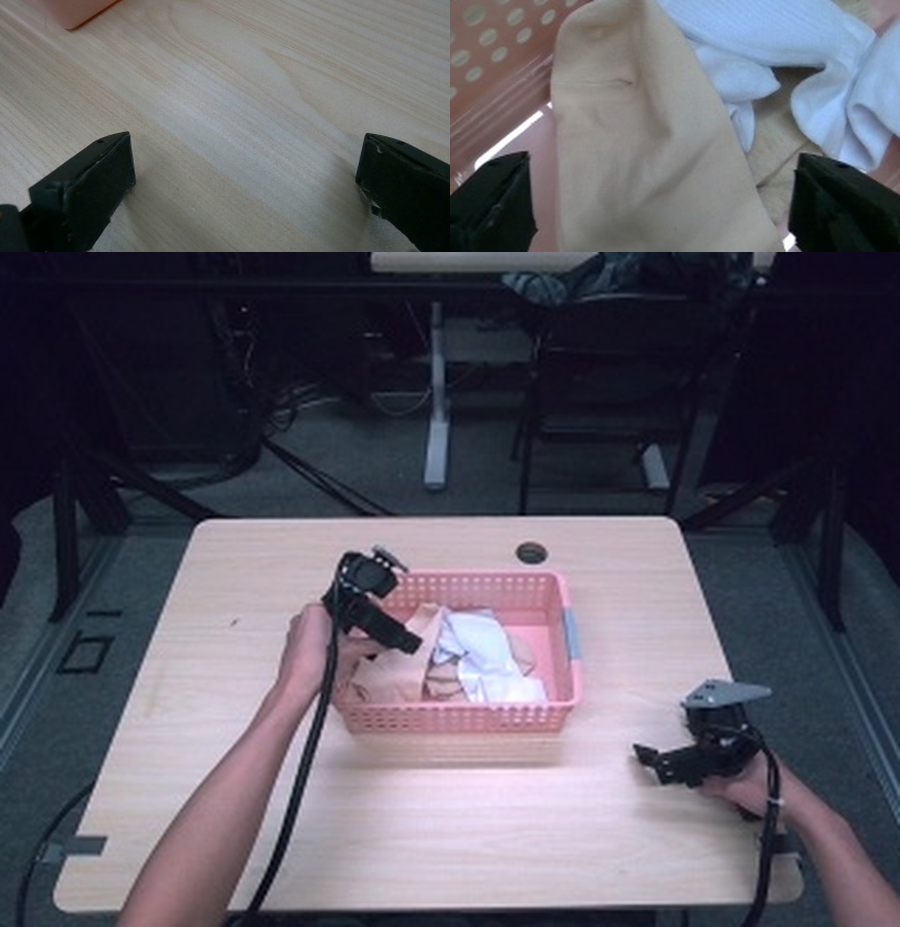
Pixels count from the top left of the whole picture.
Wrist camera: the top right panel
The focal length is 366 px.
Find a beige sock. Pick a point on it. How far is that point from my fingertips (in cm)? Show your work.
Where the fingertips would meet: pixel (660, 180), depth ≈ 11.4 cm
Beige sock: pixel (652, 207), depth ≈ 14.3 cm
Ahead = object depth - fingertip depth = 14.3 - 11.4 = 2.9 cm
Right of the fingertips ≈ -0.1 cm
Down from the fingertips ≈ 1.2 cm
Straight-line distance = sqrt(ahead^2 + right^2 + down^2) = sqrt(2.9^2 + (-0.1)^2 + 1.2^2) = 3.1 cm
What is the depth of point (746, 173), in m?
0.144
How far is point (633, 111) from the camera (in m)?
0.162
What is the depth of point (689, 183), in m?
0.141
